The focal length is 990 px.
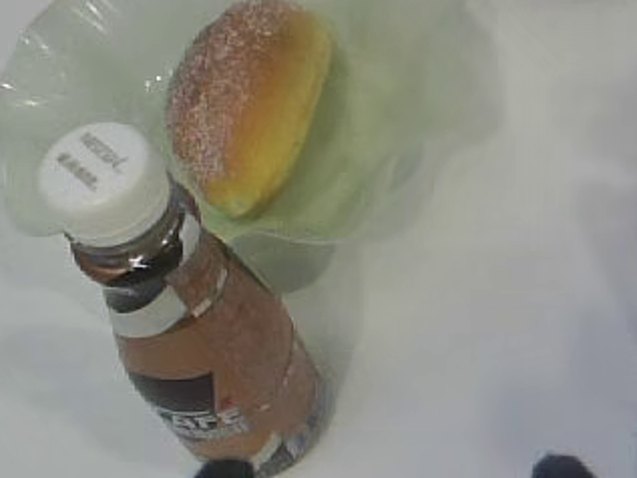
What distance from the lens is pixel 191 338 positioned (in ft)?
1.004

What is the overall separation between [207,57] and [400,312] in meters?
0.135

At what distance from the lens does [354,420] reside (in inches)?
15.26

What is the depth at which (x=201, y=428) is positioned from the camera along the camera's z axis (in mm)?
338

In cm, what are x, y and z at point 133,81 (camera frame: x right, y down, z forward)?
(-9.2, -7.8, 50.1)

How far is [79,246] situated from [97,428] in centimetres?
15.7

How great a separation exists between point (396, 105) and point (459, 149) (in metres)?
0.038

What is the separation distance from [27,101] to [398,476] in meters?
0.243

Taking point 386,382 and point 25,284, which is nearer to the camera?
point 386,382

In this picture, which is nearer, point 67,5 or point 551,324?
point 551,324

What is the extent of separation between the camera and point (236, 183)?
0.419 meters

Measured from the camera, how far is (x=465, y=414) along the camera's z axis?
378 mm

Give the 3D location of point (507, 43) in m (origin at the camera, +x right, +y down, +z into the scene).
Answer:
(0.093, -0.096, 0.484)

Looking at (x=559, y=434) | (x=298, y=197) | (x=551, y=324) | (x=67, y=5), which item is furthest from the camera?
(x=67, y=5)

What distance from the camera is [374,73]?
48.1cm

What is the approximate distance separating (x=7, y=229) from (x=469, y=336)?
0.766 ft

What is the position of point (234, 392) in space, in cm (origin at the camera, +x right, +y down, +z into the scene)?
(-2.8, 5.1, 32.5)

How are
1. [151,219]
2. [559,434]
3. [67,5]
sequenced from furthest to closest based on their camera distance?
[67,5] > [559,434] > [151,219]

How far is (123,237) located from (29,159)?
193 mm

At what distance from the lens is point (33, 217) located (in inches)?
16.53

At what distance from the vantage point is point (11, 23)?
577 millimetres

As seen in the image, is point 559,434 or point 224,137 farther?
point 224,137

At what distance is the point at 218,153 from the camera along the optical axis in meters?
0.417
